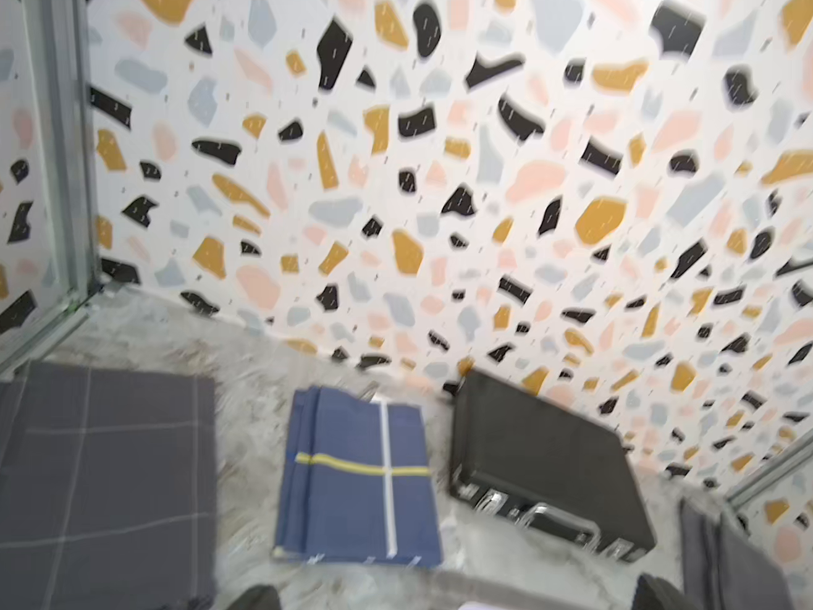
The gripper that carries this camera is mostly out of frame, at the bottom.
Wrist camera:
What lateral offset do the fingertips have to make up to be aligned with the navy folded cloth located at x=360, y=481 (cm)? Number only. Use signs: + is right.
-11.2
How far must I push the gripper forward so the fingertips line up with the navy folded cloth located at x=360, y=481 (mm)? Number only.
297
